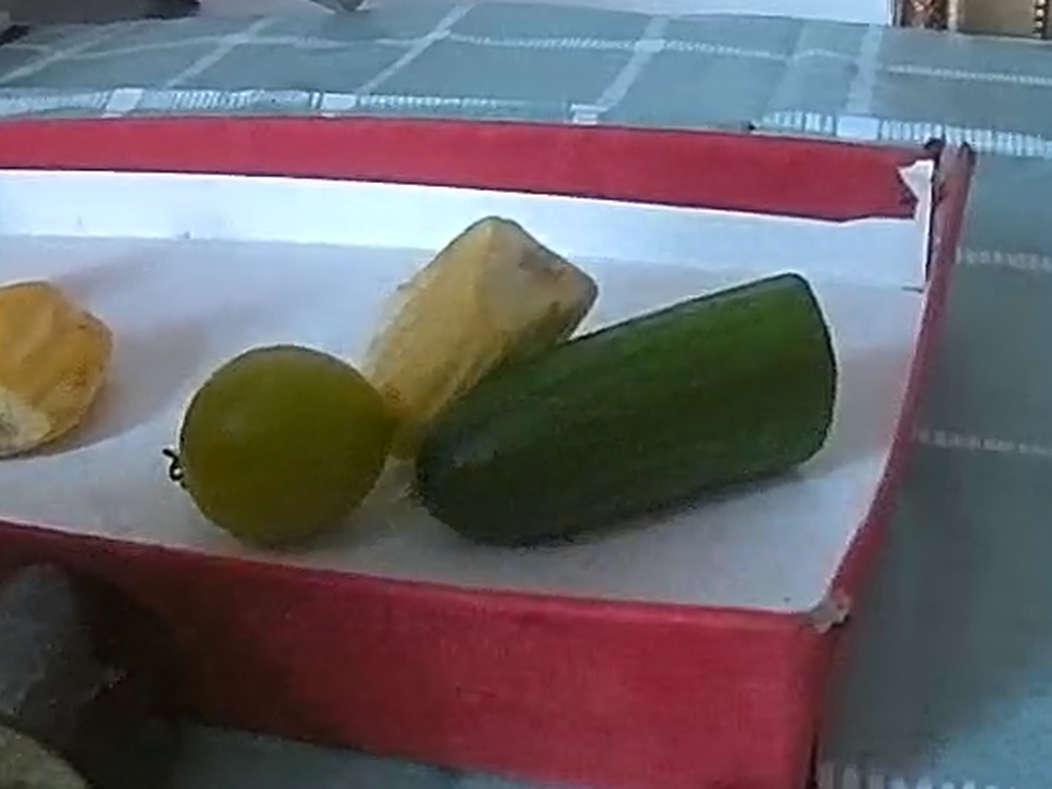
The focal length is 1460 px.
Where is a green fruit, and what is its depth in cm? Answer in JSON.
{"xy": [286, 432], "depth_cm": 23.9}
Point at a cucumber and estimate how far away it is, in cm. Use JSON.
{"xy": [675, 405], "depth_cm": 24.4}
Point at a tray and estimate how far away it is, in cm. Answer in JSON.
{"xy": [654, 659], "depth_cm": 18.1}
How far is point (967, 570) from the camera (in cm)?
24.7
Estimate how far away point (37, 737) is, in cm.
17.0
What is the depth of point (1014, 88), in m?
0.51
